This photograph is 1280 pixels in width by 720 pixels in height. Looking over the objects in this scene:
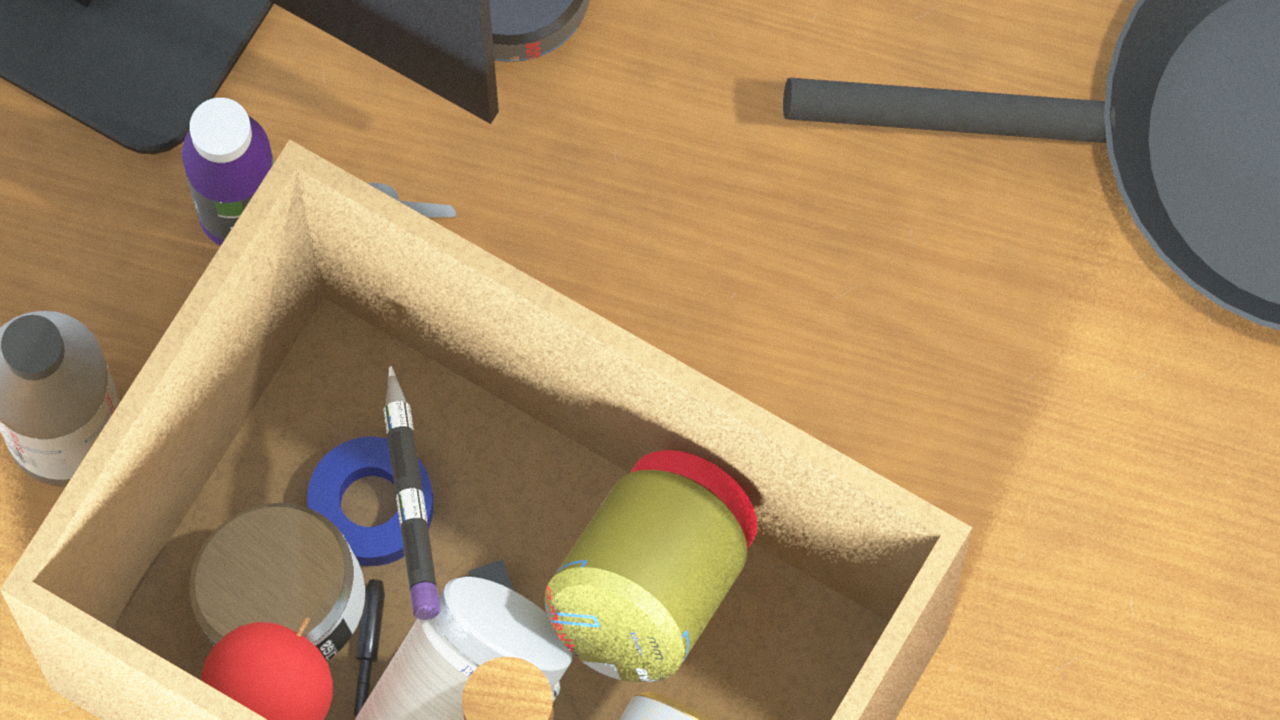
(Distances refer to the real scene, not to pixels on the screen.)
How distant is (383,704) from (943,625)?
0.292 metres

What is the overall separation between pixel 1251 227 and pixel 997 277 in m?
0.136

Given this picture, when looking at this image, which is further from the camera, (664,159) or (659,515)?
(664,159)

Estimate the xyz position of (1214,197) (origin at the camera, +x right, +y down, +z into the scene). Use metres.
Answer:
(0.302, -0.085, 2.748)

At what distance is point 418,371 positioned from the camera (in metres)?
2.724

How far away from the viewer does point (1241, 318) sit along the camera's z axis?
8.969 feet

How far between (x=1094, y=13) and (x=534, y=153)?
307 mm

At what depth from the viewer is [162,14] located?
2771mm

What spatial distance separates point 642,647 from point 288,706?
178 mm

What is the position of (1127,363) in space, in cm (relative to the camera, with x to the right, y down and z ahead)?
(25.4, 0.2, 272.7)

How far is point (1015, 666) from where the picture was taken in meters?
2.682

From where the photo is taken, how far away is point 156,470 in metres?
2.588

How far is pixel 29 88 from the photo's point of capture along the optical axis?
9.057 ft

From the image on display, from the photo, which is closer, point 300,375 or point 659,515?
point 659,515

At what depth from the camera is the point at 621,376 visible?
2540 millimetres

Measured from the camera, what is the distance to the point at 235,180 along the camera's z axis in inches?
104.16

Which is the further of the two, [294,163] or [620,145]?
[620,145]
